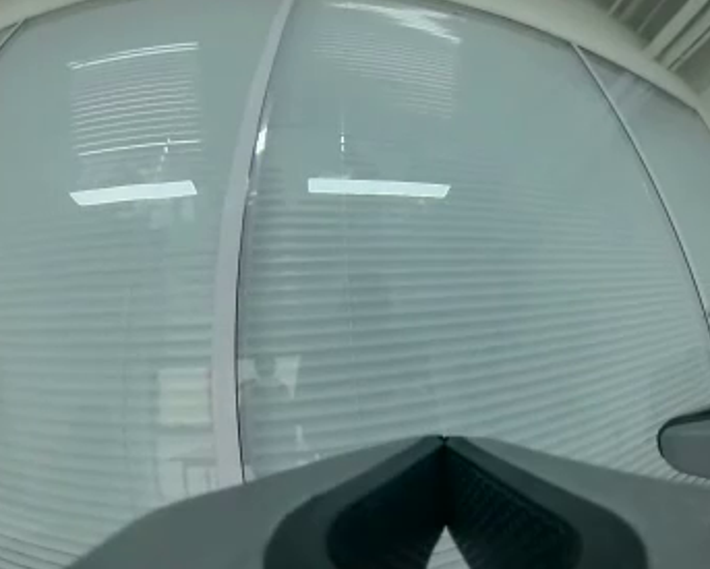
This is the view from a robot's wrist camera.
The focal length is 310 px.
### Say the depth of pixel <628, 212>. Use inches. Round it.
22 inches

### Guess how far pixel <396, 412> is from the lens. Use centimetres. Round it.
40 centimetres

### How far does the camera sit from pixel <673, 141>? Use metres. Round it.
0.74 metres

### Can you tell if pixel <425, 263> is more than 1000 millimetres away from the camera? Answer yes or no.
no

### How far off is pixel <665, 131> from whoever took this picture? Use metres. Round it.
0.75 metres

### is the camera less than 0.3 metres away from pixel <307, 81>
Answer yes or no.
no

